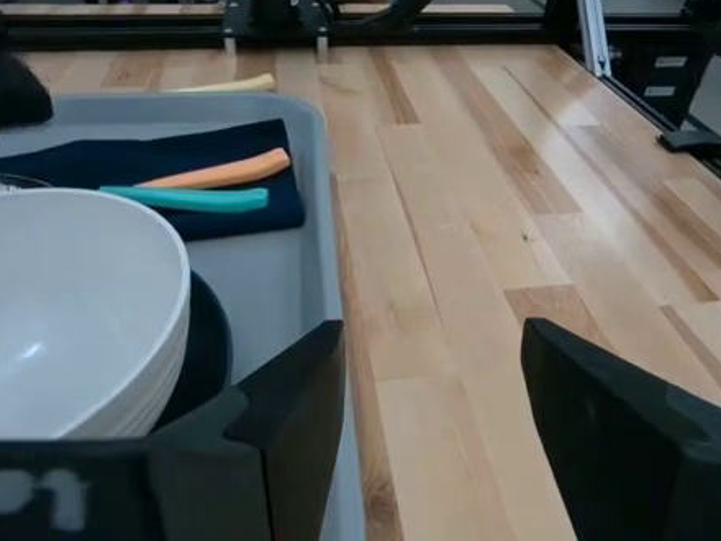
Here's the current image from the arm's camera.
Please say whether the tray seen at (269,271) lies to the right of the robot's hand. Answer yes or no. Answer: No.
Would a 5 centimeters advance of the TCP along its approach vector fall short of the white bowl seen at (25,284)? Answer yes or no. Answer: Yes.
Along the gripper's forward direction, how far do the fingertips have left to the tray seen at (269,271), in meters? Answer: 0.205 meters.
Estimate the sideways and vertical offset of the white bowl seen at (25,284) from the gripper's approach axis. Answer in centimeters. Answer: Left 17.8 centimeters, down 4.0 centimeters.
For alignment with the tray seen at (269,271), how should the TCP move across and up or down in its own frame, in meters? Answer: Left 0.086 meters, down 0.066 meters.
